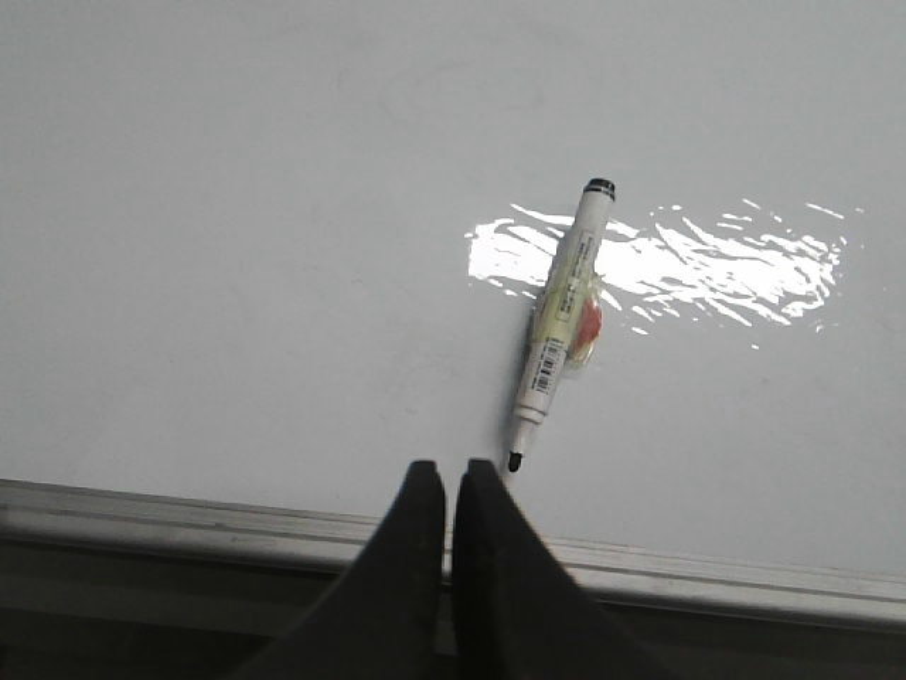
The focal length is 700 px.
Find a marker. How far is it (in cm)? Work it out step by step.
Location: (568, 305)
Edges: (514, 470), (614, 186)
Size in the image = √((614 − 514)² + (470 − 186)²) = 301 px
Physical size ≈ 13.4 cm
Distance from the camera = focal length × physical size / size in the image = 700 × 13.4 / 301 = 31.2 cm
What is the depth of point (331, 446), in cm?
28.9
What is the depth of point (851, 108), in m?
0.382
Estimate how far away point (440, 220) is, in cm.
33.3
